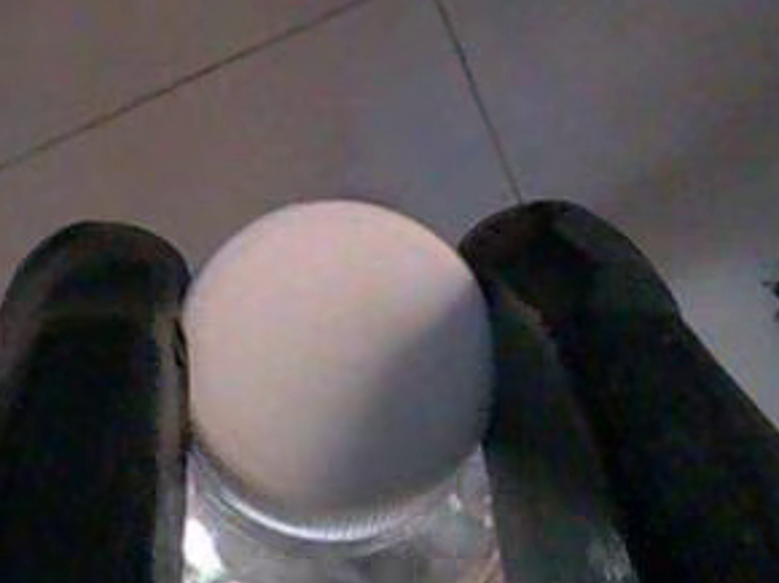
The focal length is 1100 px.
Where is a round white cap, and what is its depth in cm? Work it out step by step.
Pixel: (339, 337)
Opposite edges: (325, 201), (354, 520)
Apparent size = sqrt((354 - 325)^2 + (520 - 201)^2) = 320 px
Real size ≈ 2.6 cm
Depth = focal length * real size / apparent size = 1100 * 2.6 / 320 = 8.9 cm
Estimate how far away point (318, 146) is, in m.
0.654
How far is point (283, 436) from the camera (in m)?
0.086
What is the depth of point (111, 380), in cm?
7.4
